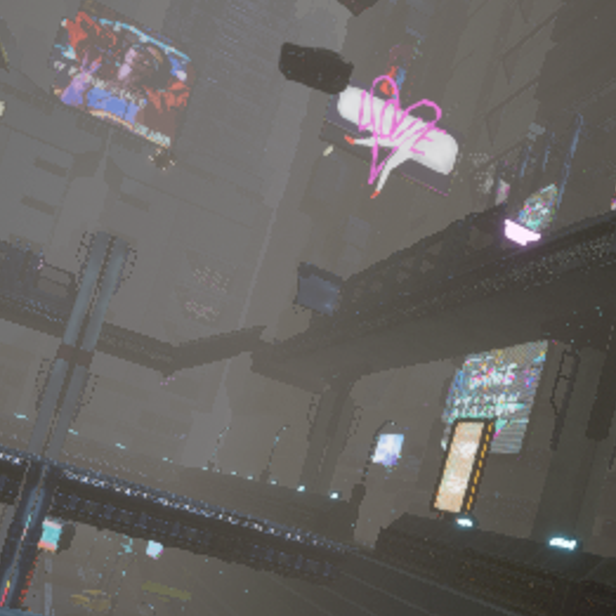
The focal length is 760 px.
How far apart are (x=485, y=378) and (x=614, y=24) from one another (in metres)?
22.8

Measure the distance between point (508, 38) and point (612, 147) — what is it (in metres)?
34.3

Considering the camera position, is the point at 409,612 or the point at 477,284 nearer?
the point at 409,612

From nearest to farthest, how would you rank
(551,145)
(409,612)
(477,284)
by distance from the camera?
(409,612), (477,284), (551,145)

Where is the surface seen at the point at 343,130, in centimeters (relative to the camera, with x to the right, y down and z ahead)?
(341, -1542, 7419)

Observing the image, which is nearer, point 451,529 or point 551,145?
point 451,529

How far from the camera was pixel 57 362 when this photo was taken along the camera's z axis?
50.7 meters

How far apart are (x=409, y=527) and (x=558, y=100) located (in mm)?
37320

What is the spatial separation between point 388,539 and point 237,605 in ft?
57.6

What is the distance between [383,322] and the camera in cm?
3945

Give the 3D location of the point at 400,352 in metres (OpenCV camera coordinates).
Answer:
(5.31, 2.88, 43.29)

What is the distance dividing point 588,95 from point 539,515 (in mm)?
35537

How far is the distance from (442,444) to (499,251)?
2145 cm

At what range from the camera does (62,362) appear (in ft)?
167

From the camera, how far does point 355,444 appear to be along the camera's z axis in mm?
75190

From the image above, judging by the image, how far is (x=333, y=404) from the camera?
50.1 m

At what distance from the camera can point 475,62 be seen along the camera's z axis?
83077 millimetres

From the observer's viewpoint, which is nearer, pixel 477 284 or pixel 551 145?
pixel 477 284

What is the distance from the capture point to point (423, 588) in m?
24.2

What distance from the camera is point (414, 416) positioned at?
6759 centimetres

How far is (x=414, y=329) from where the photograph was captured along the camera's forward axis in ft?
124

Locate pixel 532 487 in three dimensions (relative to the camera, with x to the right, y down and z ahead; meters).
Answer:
(12.22, 9.89, 39.60)

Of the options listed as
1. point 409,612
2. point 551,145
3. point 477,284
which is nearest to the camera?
point 409,612
